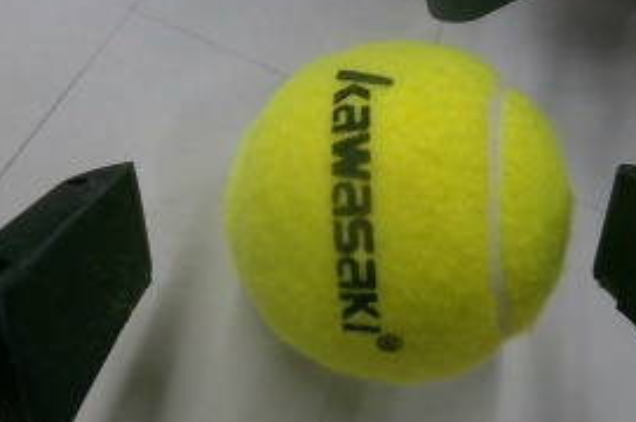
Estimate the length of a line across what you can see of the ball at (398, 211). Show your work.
Physical size ≈ 5.9 cm
Opposite edges: (398, 43), (398, 383)
Apparent size = 383 - 43 = 340 px
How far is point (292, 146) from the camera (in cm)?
8.0
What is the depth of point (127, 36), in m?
0.15
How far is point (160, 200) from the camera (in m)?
0.13
